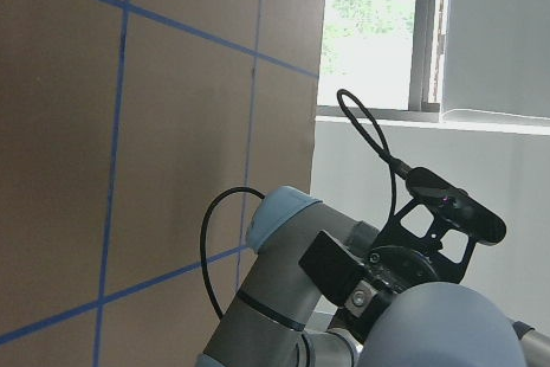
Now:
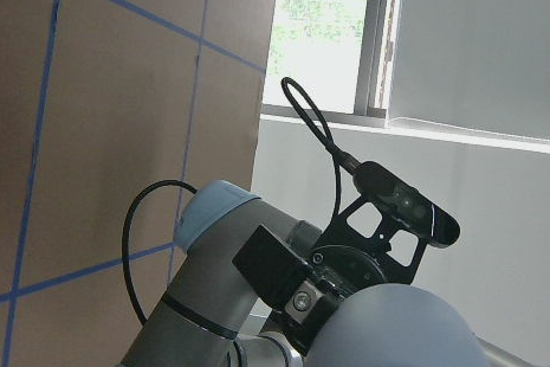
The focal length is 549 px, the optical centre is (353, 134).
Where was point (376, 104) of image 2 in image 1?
[430, 99]
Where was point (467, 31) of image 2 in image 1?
[520, 19]
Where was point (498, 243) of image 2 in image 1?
out of view
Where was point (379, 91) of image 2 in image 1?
[432, 85]
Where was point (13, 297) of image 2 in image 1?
[100, 305]
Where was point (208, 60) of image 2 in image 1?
[264, 72]
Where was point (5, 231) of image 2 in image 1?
[91, 244]
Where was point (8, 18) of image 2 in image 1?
[83, 52]
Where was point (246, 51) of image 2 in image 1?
[299, 59]
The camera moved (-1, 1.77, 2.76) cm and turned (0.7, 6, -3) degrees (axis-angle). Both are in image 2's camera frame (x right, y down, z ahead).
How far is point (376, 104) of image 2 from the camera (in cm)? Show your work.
Same point in image 1: (430, 99)
Lens distortion: small
With the camera's turn undone = (430, 99) rotated by (-0.7, -6, 3) degrees = (374, 109)
Shift in y = 109 − 104 = 5 px, too small to triangulate
Depth by eye ≈ 276.0 cm
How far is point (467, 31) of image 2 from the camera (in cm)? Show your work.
Same point in image 1: (520, 19)
Lens distortion: small
With the camera's turn undone = (520, 19) rotated by (-0.7, -6, 3) degrees = (464, 36)
Shift in y = 36 − 31 = 5 px, too small to triangulate
Depth by eye ≈ 245.6 cm
